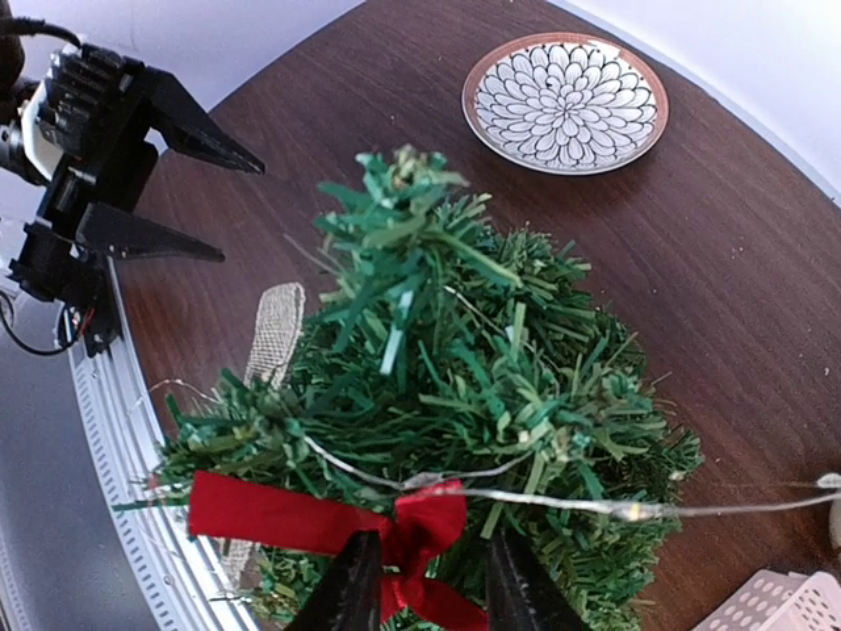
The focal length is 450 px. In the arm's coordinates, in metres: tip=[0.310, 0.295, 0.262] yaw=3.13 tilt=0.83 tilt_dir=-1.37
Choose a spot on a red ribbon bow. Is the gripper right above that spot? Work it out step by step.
Red ribbon bow: at (231, 509)
Going straight down, the gripper lands at: (434, 551)
Offset right in the picture ~ -0.026 m
Offset up in the picture ~ 0.010 m
Picture right, in the arm's axes = (cos(yaw), sin(yaw)) = (cos(3.13), sin(3.13)) = (-1.000, 0.012)
Picture up, in the arm's axes = (-sin(yaw), cos(yaw)) = (-0.012, -1.000)
Move = offset right * picture right + offset up * picture up = -0.026 * (-1.000, 0.012) + 0.010 * (-0.012, -1.000) = (0.026, -0.010) m
Target = tip + move = (0.310, 0.295) + (0.026, -0.010) = (0.336, 0.285) m
Length of the move = sqrt(0.026**2 + (-0.010)**2) = 0.028 m
Lined up (within 0.02 m)? 0.028 >= 0.02, so no
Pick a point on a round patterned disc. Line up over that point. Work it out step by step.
Round patterned disc: at (568, 104)
Going straight down, the gripper lands at: (434, 551)
Offset right in the picture ~ 0.099 m
Offset up in the picture ~ 0.370 m
Picture right, in the arm's axes = (cos(yaw), sin(yaw)) = (cos(3.13), sin(3.13)) = (-1.000, 0.012)
Picture up, in the arm's axes = (-sin(yaw), cos(yaw)) = (-0.012, -1.000)
Move = offset right * picture right + offset up * picture up = 0.099 * (-1.000, 0.012) + 0.370 * (-0.012, -1.000) = (-0.103, -0.369) m
Target = tip + move = (0.310, 0.295) + (-0.103, -0.369) = (0.207, -0.074) m
Length of the move = sqrt((-0.103)**2 + (-0.369)**2) = 0.383 m
Lined up to begin with (within 0.02 m)? 0.383 >= 0.02, so no
